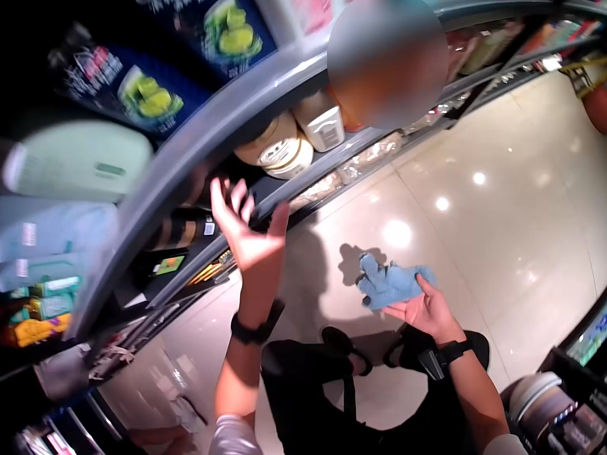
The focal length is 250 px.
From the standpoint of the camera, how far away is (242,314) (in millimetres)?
329

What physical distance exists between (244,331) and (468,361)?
0.399 metres

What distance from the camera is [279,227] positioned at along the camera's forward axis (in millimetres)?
311

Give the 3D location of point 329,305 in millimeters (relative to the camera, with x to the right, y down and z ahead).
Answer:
(105, 317, 976)

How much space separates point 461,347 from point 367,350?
2.162 ft

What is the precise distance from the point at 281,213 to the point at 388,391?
0.955 metres

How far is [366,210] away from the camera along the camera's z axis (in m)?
1.857

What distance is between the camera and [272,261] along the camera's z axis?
31.1 cm

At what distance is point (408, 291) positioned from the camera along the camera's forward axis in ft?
1.512

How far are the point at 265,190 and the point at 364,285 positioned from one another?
31.9cm

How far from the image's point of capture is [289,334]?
1.006 meters

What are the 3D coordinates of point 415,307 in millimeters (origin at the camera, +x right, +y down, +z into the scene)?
(235, 170, 464)

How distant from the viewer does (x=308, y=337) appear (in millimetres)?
997

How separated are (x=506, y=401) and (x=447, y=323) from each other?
1.018m

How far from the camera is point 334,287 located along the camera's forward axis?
0.968m

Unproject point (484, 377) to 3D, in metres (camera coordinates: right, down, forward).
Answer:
(0.325, 0.276, 0.299)

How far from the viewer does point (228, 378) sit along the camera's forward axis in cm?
31.7
